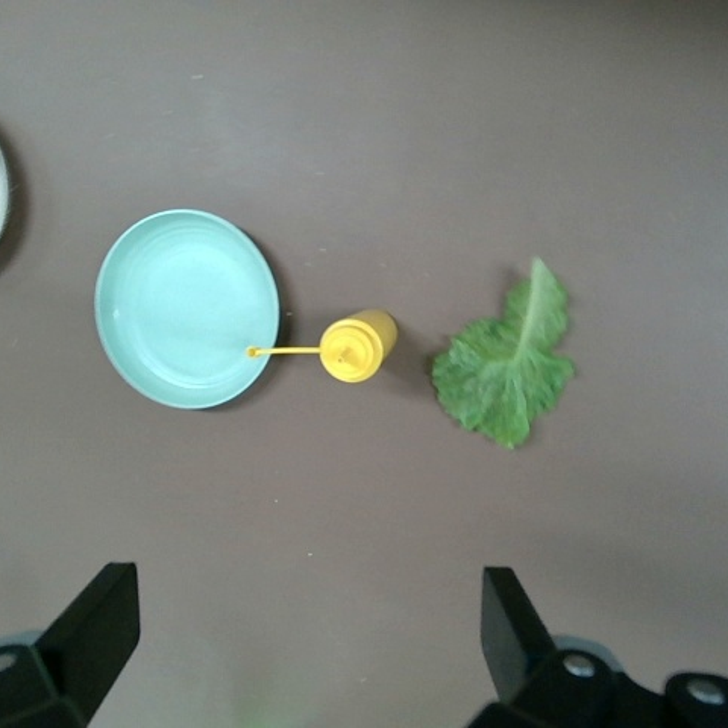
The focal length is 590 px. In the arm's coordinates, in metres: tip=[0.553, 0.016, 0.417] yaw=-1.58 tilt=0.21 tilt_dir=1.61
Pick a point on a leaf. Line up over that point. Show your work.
Leaf: pixel (499, 375)
Going straight down, the gripper lands at: (430, 374)
Error right in the picture ~ 0.065 m
Error up in the picture ~ 0.003 m
Picture right, in the arm's axes = (cos(yaw), sin(yaw)) = (cos(-1.58), sin(-1.58)) = (-0.009, -1.000)
Picture up, in the arm's axes = (-sin(yaw), cos(yaw)) = (1.000, -0.009)
Move = error right * picture right + error up * picture up = 0.065 * (-0.009, -1.000) + 0.003 * (1.000, -0.009) = (0.002, -0.065) m
Target = tip + move = (0.553, 0.016) + (0.002, -0.065) = (0.555, -0.049) m
Distance to move = sqrt(0.002**2 + (-0.065)**2) = 0.065 m
Lined up before moving (within 0.02 m)? 0.065 >= 0.02, so no
